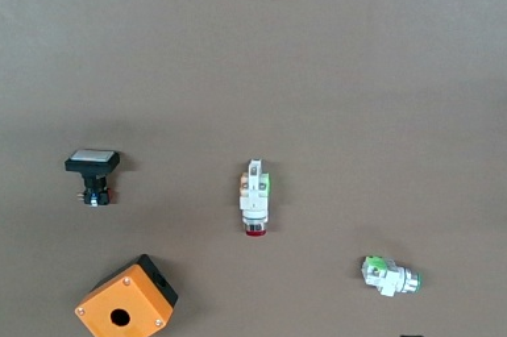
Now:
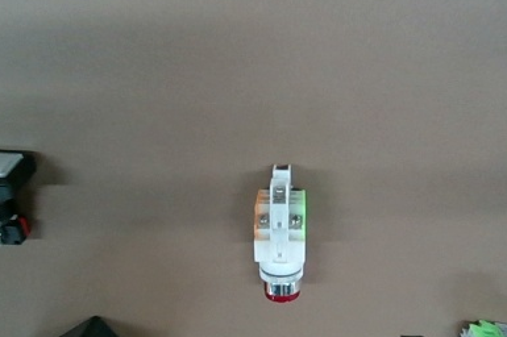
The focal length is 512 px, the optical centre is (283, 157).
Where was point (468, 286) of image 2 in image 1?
[363, 233]
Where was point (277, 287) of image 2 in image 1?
[252, 226]
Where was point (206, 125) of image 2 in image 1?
[215, 137]
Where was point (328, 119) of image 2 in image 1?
[281, 134]
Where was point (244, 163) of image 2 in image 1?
[235, 158]
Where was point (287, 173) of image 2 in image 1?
[259, 162]
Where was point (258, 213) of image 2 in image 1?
[242, 182]
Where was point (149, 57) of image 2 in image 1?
[187, 100]
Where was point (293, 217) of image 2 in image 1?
[261, 184]
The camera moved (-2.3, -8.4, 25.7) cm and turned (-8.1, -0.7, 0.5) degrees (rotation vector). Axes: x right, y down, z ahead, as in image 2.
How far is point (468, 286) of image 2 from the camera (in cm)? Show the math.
Same point in image 1: (363, 233)
Lens distortion: small
Corrected for the turn = (363, 233) rotated by (8.1, 0.7, -0.5) degrees = (369, 159)
Disparity in y = 159 − 286 = -127 px
Pixels from centre = 159 − 157 = 2 px
Depth = (focal length × move down − pixels from centre × move ahead) ÷ disparity = (512 × (-8.4) − 2 × 25.7) ÷ (-127) = (-4300.8 − 51.4) ÷ (-127) = -4352.2 ÷ (-127) = 34.3 cm
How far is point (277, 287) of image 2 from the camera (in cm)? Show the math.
Same point in image 1: (252, 226)
Lens distortion: small
Corrected for the turn = (252, 226) rotated by (8.1, 0.7, -0.5) degrees = (259, 153)
Disparity in y = 153 − 287 = -134 px
Pixels from centre = 153 − 157 = -4 px
Depth = (focal length × move down − pixels from centre × move ahead) ÷ disparity = (512 × (-8.4) − (-4) × 25.7) ÷ (-134) = (-4300.8 − (-102.8)) ÷ (-134) = -4198 ÷ (-134) = 31.3 cm
